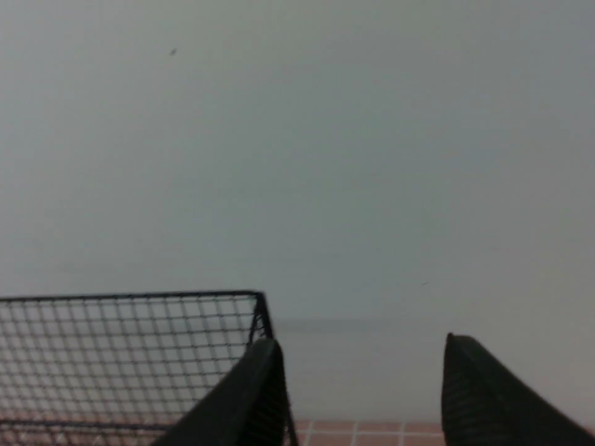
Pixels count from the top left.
Comparing point x=66, y=290 and point x=543, y=319, the more distant object is point x=66, y=290.
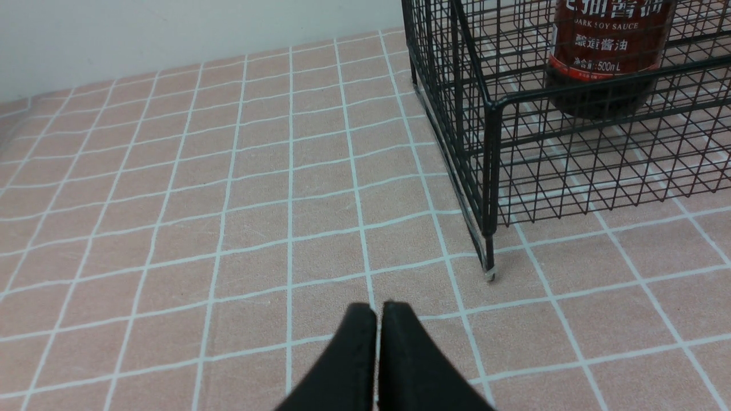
Comparing point x=45, y=19 and point x=303, y=332, the more distant object is point x=45, y=19.
